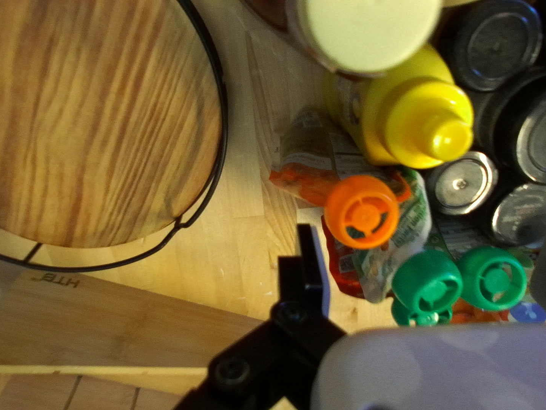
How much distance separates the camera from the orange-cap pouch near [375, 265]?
22.2 cm
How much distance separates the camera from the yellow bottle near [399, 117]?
18.2 cm
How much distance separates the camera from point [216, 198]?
34.3 cm
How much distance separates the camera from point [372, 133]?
20.5 cm
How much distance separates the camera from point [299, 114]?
31.6 cm
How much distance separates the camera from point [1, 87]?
26.9 cm
